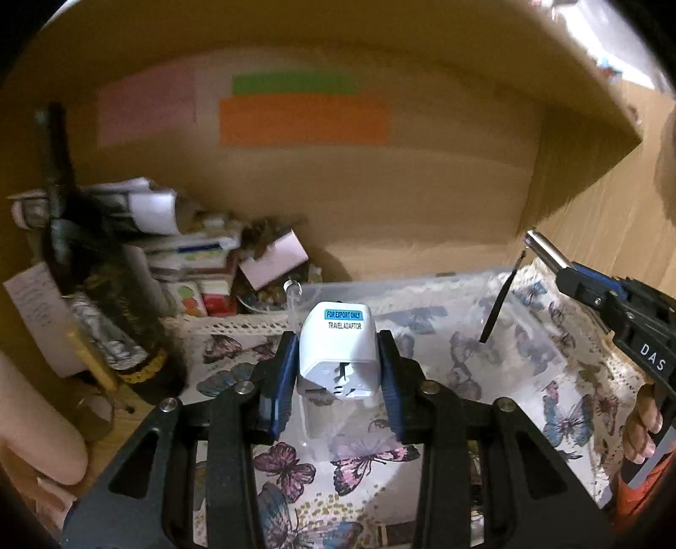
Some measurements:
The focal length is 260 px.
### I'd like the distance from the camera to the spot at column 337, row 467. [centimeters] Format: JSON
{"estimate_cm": 17.4}

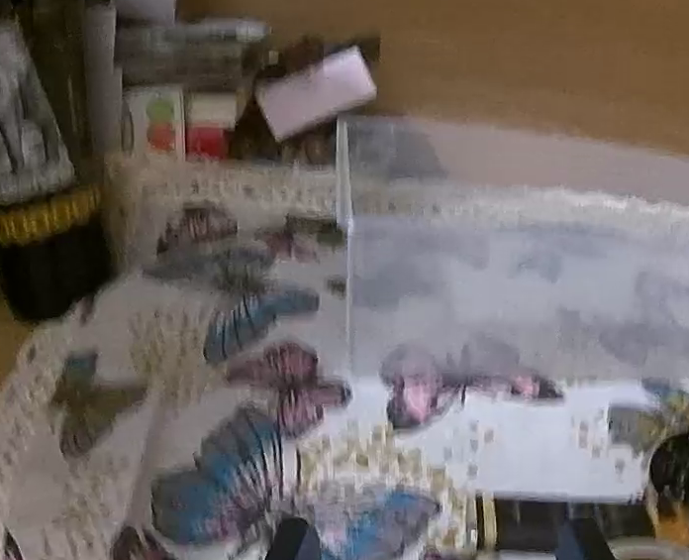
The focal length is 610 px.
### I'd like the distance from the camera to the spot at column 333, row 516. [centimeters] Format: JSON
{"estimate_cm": 19.1}

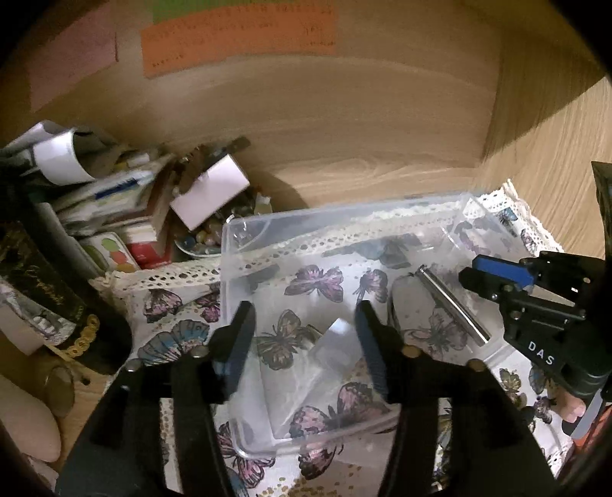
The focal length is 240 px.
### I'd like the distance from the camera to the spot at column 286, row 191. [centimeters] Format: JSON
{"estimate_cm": 29.8}

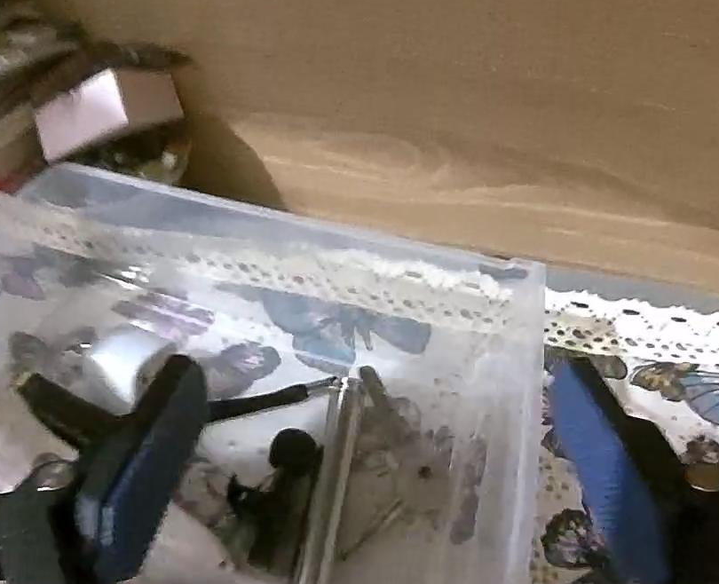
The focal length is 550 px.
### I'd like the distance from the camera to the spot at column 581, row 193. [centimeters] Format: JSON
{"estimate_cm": 32.9}

